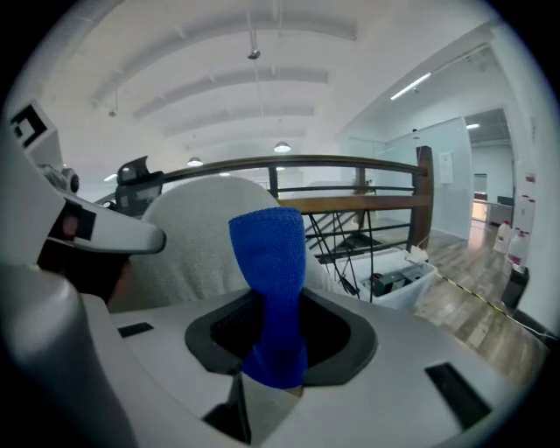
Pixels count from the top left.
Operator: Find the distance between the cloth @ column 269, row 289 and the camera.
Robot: 3.5 inches.
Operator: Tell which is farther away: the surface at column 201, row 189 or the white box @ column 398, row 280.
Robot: The white box @ column 398, row 280.
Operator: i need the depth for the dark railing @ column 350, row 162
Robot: 33.6 inches.
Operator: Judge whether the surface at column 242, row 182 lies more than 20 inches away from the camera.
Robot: No.
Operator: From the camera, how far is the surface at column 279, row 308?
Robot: 3.4 inches.
